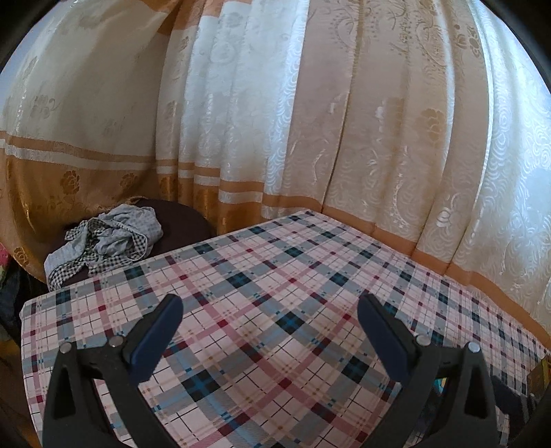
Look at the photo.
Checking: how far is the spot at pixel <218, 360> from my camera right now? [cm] 15.2 cm
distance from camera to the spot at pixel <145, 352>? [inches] 2.4 in
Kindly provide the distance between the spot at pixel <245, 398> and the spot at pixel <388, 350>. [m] 0.117 m
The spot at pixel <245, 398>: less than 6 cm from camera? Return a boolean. False
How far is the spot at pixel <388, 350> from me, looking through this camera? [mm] 67 mm
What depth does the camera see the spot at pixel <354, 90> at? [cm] 32.6 cm
